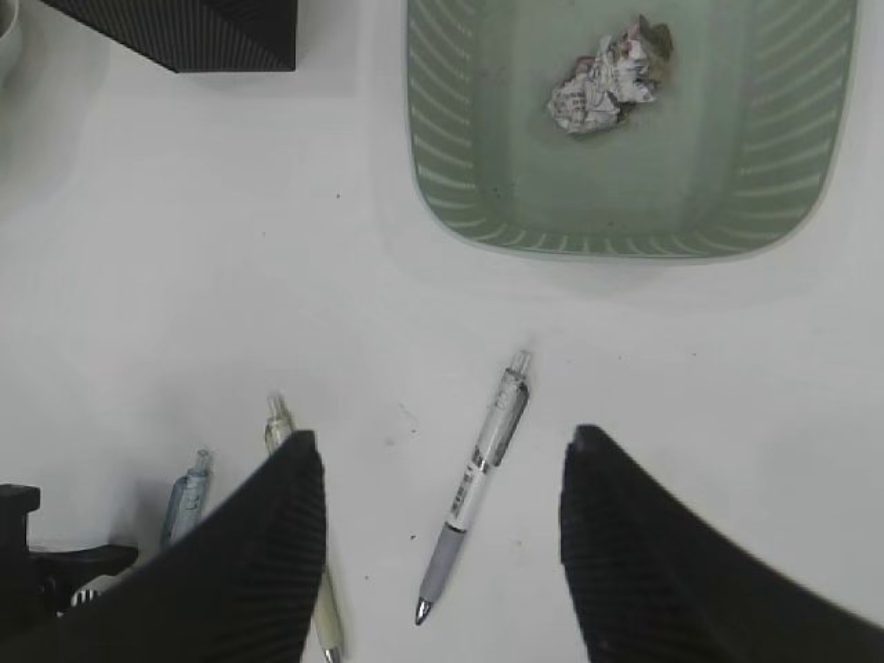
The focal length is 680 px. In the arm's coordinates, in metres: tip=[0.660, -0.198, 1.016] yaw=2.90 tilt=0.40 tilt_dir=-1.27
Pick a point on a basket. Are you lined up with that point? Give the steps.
Basket: pixel (716, 169)
Where the gripper would land: (523, 316)
Offset right in the picture: about 0.088 m
Offset up in the picture: about 0.071 m
Picture right, in the arm's axes = (cos(yaw), sin(yaw)) = (cos(2.90), sin(2.90)) = (-0.971, 0.239)
Picture up, in the arm's axes = (-sin(yaw), cos(yaw)) = (-0.239, -0.971)
Move = offset right * picture right + offset up * picture up = 0.088 * (-0.971, 0.239) + 0.071 * (-0.239, -0.971) = (-0.102, -0.048) m
Goal = tip + move = (0.660, -0.198) + (-0.102, -0.048) = (0.558, -0.246) m
Distance to move = sqrt((-0.102)^2 + (-0.048)^2) = 0.113 m
Lined up (within 0.02 m)? 0.113 >= 0.02, so no
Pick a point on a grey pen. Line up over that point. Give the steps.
Grey pen: pixel (188, 491)
Where the gripper would land: (523, 316)
Offset right in the picture: about -0.180 m
Offset up in the picture: about -0.098 m
Picture right, in the arm's axes = (cos(yaw), sin(yaw)) = (cos(2.90), sin(2.90)) = (-0.971, 0.239)
Picture up, in the arm's axes = (-sin(yaw), cos(yaw)) = (-0.239, -0.971)
Move = offset right * picture right + offset up * picture up = -0.180 * (-0.971, 0.239) + (-0.098) * (-0.239, -0.971) = (0.198, 0.052) m
Goal = tip + move = (0.660, -0.198) + (0.198, 0.052) = (0.858, -0.146) m
Distance to move = sqrt(0.198^2 + 0.052^2) = 0.205 m
Lined up already (within 0.02 m)? 0.205 >= 0.02, so no
